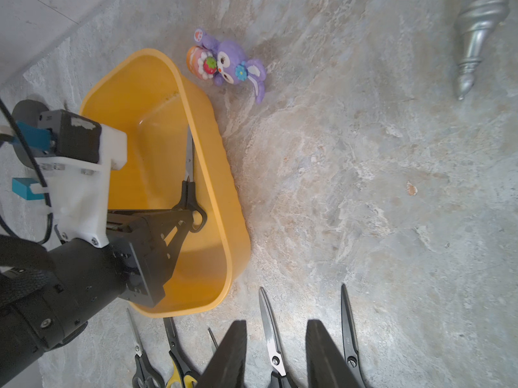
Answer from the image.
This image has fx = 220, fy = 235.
Check the wrist cam and decide if the hand goes up or down to aim at the purple toy. Reply in plain English. In the camera picture, the vertical way to aim at the purple toy is up.
Sideways adjustment for the purple toy? Reply in plain English. Compared with the fingertips, the purple toy sits off to the side by 3.9 cm to the left.
Along the gripper's forward direction, how far do the fingertips have left to the purple toy? Reply in plain English. Along the tool axis, the purple toy sits beyond the tool tip by 18.8 cm.
